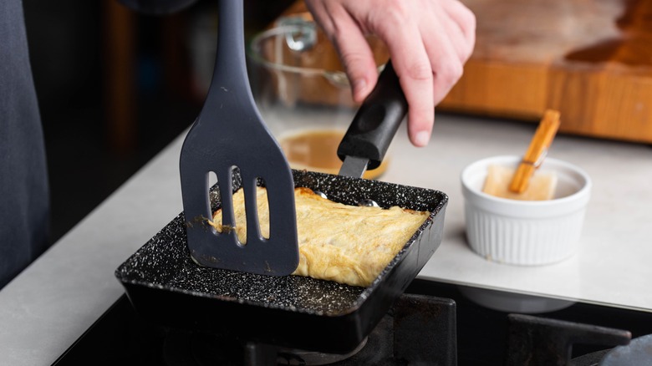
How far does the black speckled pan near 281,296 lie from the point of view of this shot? 746 mm, roughly.
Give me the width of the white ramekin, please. Roughly 83 mm.
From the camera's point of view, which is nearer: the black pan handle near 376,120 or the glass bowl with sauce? The black pan handle.
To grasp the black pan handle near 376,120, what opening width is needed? 29 mm
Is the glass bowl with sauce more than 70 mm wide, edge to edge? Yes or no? yes
